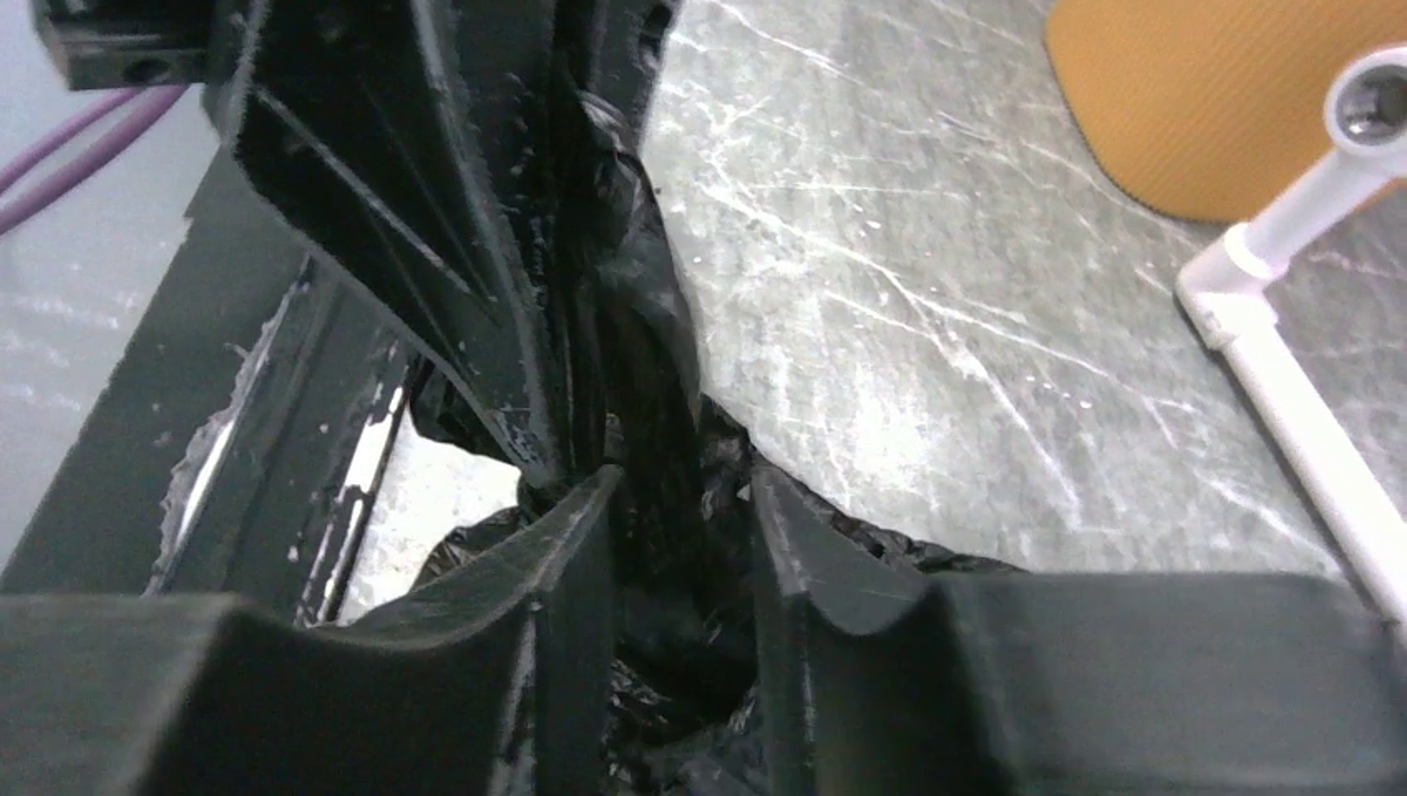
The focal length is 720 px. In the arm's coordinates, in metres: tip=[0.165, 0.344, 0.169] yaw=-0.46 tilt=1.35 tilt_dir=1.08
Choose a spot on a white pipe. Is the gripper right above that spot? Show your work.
White pipe: at (1336, 476)
Going straight down, the gripper lands at: (658, 620)
Gap right in the image ≈ 0.316 m
Gap up in the image ≈ 0.069 m
Image right, in the arm's axes = (cos(yaw), sin(yaw)) = (cos(-0.46), sin(-0.46)) = (0.896, -0.444)
Image up, in the arm's axes = (-sin(yaw), cos(yaw)) = (0.444, 0.896)
Move = gap right · image right + gap up · image up = 0.316 · (0.896, -0.444) + 0.069 · (0.444, 0.896) = (0.314, -0.078) m
Goal = tip + move = (0.165, 0.344) + (0.314, -0.078) = (0.479, 0.266) m
Length of the move = √(0.314² + (-0.078)²) = 0.324 m
Lined up (within 0.02 m)? 0.324 ≥ 0.02, so no
